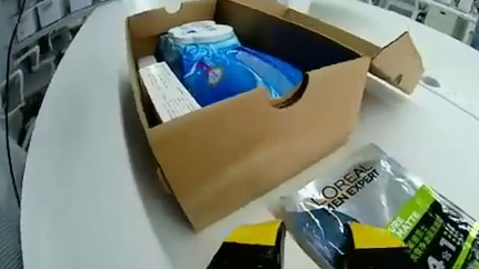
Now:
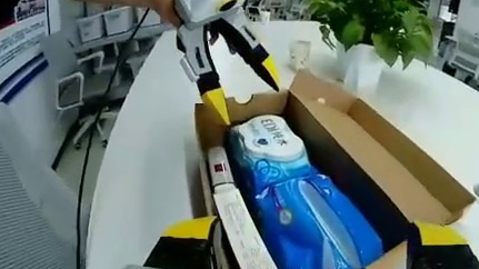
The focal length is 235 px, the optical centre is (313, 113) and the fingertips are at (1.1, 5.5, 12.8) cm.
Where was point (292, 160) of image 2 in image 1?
[222, 40]
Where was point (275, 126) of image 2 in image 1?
[204, 24]
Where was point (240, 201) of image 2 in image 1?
[167, 70]
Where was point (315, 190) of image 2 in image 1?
[246, 53]
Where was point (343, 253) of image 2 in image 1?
[279, 88]
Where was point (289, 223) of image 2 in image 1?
[219, 81]
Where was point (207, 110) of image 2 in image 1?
[138, 21]
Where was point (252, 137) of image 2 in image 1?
[181, 31]
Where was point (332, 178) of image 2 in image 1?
[264, 51]
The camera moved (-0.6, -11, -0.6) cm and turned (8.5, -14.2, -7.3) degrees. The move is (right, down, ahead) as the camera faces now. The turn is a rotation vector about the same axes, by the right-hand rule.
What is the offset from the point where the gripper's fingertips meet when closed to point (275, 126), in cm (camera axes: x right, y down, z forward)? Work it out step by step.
In image 1: (204, 24)
Lens distortion: too large to triangulate
Depth ~ 33.0 cm
Right of the camera ~ -5.5 cm
Down from the camera ~ 1.8 cm
From the fingertips = (right, down, depth) - fingertips = (-5.5, 1.8, 33.0) - (1.1, 5.5, 12.8) = (-6.6, -3.7, 20.2) cm
If I closed now, would that point be between the fingertips? no
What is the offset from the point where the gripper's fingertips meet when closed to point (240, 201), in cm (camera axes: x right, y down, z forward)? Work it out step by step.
In image 1: (167, 70)
Lens distortion: too large to triangulate
Depth ~ 20.8 cm
Right of the camera ~ -7.1 cm
Down from the camera ~ 8.5 cm
From the fingertips = (right, down, depth) - fingertips = (-7.1, 8.5, 20.8) - (1.1, 5.5, 12.8) = (-8.2, 3.0, 8.0) cm
If I closed now, would that point be between the fingertips? no
